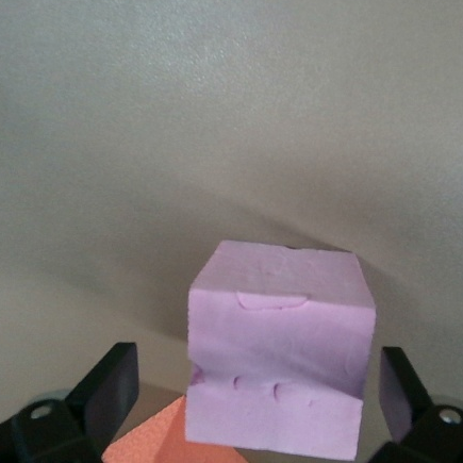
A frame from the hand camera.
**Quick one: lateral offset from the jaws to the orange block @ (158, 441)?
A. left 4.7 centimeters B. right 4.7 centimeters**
A. left 4.7 centimeters

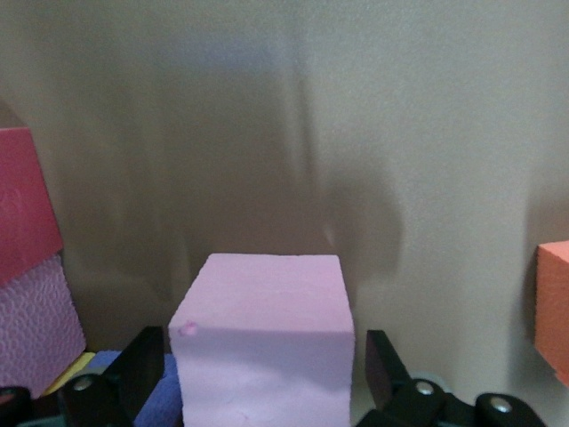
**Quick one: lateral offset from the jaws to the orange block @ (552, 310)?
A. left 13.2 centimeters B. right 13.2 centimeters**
B. right 13.2 centimeters

